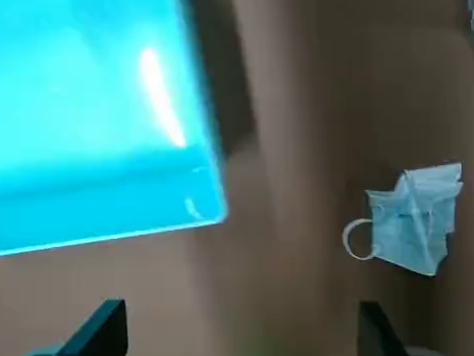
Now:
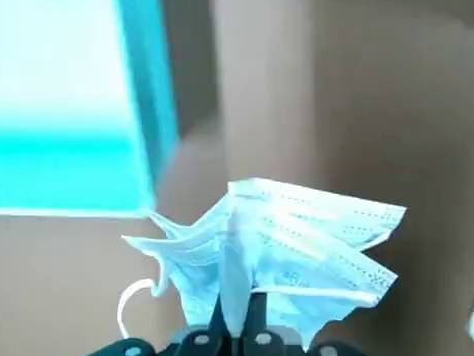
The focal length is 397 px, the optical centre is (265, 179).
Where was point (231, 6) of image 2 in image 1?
[257, 43]
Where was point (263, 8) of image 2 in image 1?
[282, 41]
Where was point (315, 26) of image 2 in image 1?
[326, 48]
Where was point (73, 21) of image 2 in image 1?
[128, 75]
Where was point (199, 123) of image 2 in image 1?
[239, 142]
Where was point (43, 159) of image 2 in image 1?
[113, 193]
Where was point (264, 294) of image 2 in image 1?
moved
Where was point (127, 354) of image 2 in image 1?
on the gripper
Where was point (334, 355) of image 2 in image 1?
on the gripper
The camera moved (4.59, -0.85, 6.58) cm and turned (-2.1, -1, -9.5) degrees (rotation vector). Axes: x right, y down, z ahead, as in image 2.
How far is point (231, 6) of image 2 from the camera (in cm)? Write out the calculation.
Same point in image 1: (257, 43)
Lens distortion: small
With the camera's turn undone = (257, 43) rotated by (2.1, 1, 9.5) degrees = (288, 28)
Parallax in x = 288 − 231 = 57 px
Pixels from centre = 288 − 265 = 23 px
Depth = (focal length × move right − pixels from centre × move ahead) ÷ parallax = (397 × 4.59 − 23 × 6.58) ÷ 57 = (1822.23 − 151.34) ÷ 57 = 1670.89 ÷ 57 = 29.3 cm
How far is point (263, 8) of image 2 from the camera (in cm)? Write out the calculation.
Same point in image 1: (282, 41)
Lens distortion: small
With the camera's turn undone = (282, 41) rotated by (2.1, 1, 9.5) degrees = (313, 30)
Parallax in x = 313 − 263 = 50 px
Pixels from centre = 313 − 265 = 48 px
Depth = (focal length × move right − pixels from centre × move ahead) ÷ parallax = (397 × 4.59 − 48 × 6.58) ÷ 50 = (1822.23 − 315.84) ÷ 50 = 1506.39 ÷ 50 = 30.1 cm
